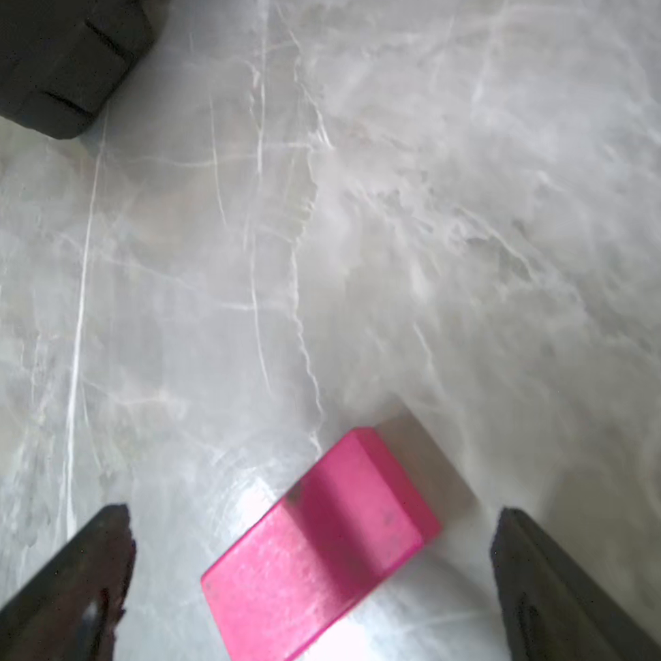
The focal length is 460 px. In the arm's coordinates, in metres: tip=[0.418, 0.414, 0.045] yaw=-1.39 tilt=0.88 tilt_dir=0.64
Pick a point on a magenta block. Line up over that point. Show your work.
Magenta block: at (321, 563)
Spot straight below the gripper: (349, 520)
Gap right in the picture ≈ -0.009 m
Gap up in the picture ≈ -0.010 m
Picture right, in the arm's axes = (cos(yaw), sin(yaw)) = (cos(-1.39), sin(-1.39)) = (0.180, -0.984)
Picture up, in the arm's axes = (-sin(yaw), cos(yaw)) = (0.984, 0.180)
Move = gap right · picture right + gap up · picture up = -0.009 · (0.180, -0.984) + (-0.010) · (0.984, 0.180) = (-0.011, 0.007) m
New position = tip + move = (0.418, 0.414) + (-0.011, 0.007) = (0.407, 0.421) m
Length of the move = √((-0.011)² + 0.007²) = 0.013 m
Lined up before the move (within 0.02 m)? 0.013 < 0.02, so yes
